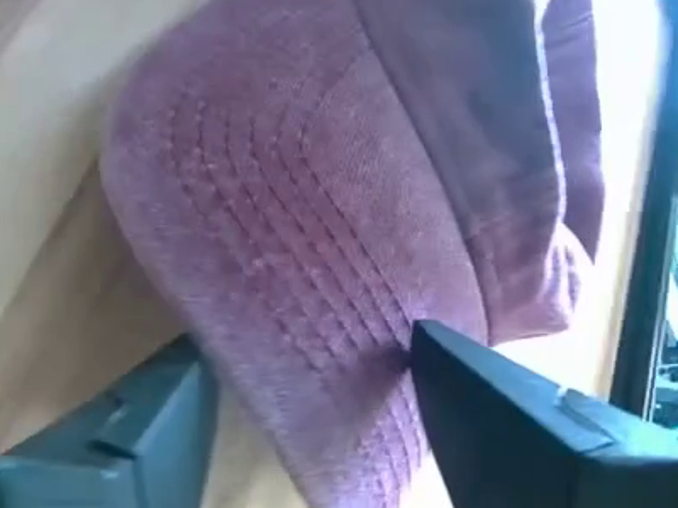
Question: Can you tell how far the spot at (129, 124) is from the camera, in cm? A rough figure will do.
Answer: ~9 cm

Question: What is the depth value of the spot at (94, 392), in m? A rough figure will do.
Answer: ~0.12 m

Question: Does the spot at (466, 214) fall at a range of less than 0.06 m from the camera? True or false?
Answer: false

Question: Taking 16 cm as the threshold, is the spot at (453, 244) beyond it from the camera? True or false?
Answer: false

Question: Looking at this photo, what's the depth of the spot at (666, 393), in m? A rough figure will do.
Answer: ~2.63 m

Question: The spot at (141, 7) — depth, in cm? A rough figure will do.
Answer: ~13 cm

